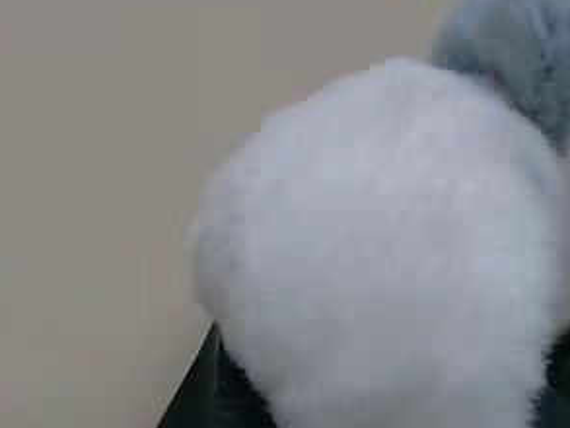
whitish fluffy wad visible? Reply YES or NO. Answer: YES.
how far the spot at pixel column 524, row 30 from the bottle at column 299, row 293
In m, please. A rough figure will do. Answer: I don't see the bottle anywhere in the frame.
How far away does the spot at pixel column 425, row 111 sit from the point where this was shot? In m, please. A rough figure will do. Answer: The depth is 0.07 m.
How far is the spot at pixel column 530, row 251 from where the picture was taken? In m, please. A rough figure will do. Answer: It's about 0.06 m away.
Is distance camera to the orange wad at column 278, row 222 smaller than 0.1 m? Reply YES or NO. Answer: I can't answer that: there isn't an orange wad in the photo.
